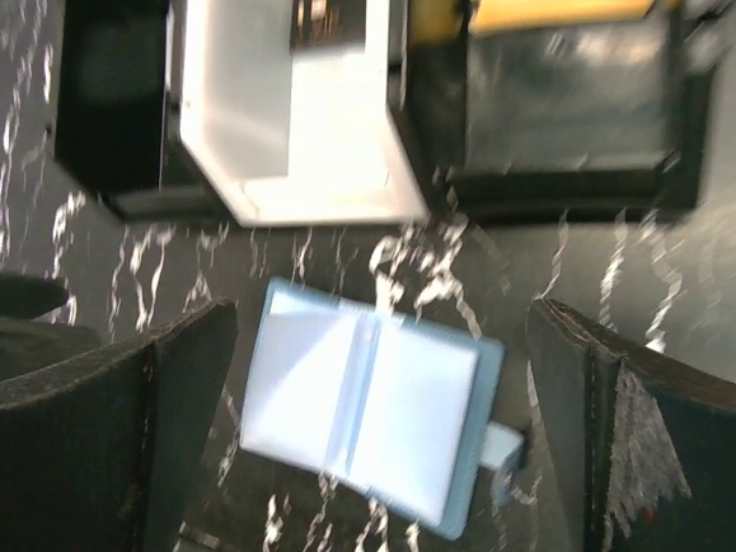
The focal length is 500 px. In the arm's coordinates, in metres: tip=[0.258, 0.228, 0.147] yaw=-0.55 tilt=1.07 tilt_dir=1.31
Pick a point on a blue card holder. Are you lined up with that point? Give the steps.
Blue card holder: pixel (374, 400)
Spot straight below the gripper: (497, 310)
Offset right in the image ≈ -0.070 m
Offset up in the image ≈ -0.050 m
Image right, in the arm's axes = (cos(yaw), sin(yaw)) = (cos(-0.55), sin(-0.55)) = (0.853, -0.523)
Image up, in the arm's axes = (-sin(yaw), cos(yaw)) = (0.523, 0.853)
Move = offset right · image right + offset up · image up = -0.070 · (0.853, -0.523) + (-0.050) · (0.523, 0.853) = (-0.086, -0.006) m
Target = tip + move = (0.258, 0.228) + (-0.086, -0.006) = (0.172, 0.222) m
Length of the move = √((-0.086)² + (-0.006)²) = 0.086 m
Lined up (within 0.02 m)? 0.086 ≥ 0.02, so no
